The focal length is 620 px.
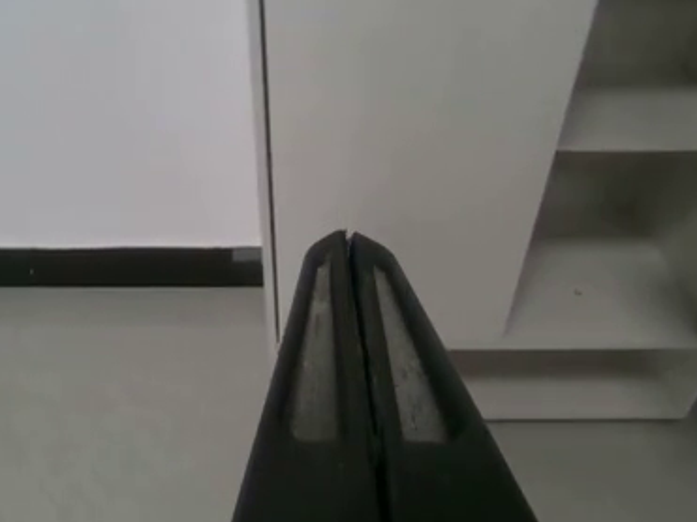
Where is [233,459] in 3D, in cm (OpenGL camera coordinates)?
(-14.9, -25.4, -75.3)

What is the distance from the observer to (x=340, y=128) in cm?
55.5

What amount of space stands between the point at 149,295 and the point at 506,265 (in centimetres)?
56.7

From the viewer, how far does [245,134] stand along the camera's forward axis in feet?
2.780

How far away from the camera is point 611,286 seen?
821mm

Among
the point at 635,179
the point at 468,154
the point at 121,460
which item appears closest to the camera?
the point at 468,154

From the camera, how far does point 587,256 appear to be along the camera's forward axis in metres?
0.859

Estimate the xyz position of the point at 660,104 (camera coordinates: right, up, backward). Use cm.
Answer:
(35.2, 17.8, -72.4)

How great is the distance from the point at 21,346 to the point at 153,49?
48.0 centimetres

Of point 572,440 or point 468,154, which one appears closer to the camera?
point 468,154

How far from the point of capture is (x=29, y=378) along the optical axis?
83.1 cm

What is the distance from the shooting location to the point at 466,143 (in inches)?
22.70

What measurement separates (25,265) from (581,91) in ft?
2.773

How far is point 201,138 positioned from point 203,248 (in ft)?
0.601

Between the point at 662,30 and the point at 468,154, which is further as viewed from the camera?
the point at 662,30

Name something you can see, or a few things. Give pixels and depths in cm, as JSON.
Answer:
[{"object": "cabinet", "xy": [433, 104], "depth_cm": 55.0}]

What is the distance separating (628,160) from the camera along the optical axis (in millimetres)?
898

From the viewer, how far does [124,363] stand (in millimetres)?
860
